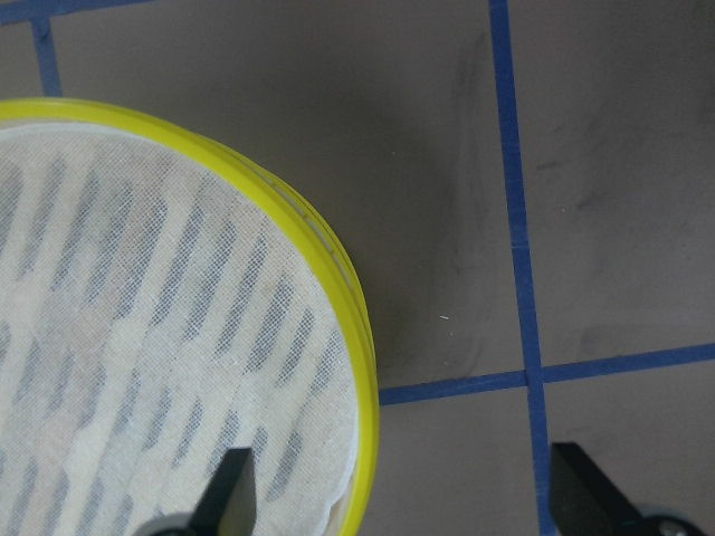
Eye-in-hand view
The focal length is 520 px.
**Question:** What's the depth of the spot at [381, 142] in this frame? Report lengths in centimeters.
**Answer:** 27.9

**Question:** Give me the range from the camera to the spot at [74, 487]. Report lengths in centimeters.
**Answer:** 21.3

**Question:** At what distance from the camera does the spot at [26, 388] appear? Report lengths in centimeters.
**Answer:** 20.7

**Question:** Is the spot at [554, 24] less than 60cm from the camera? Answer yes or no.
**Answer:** yes

